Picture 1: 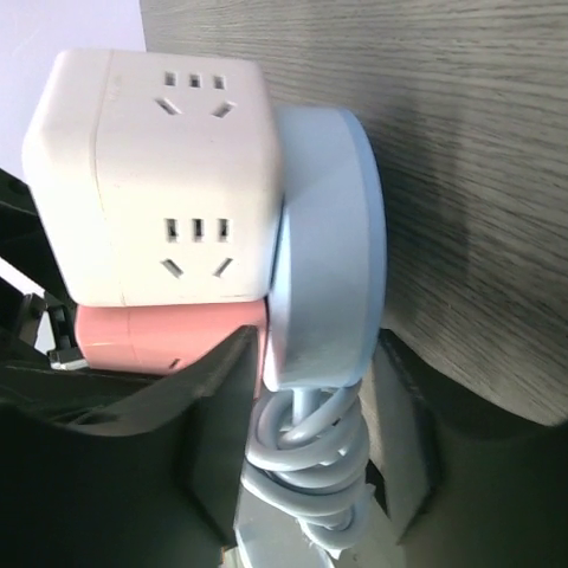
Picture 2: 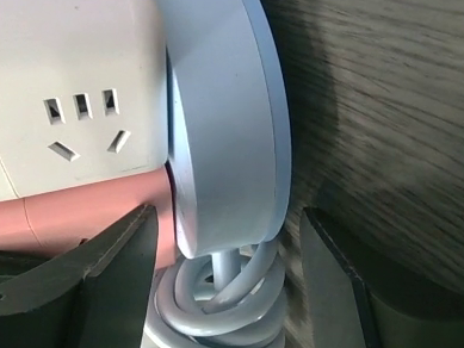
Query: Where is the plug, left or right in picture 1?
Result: left
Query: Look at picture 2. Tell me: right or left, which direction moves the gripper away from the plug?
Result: right
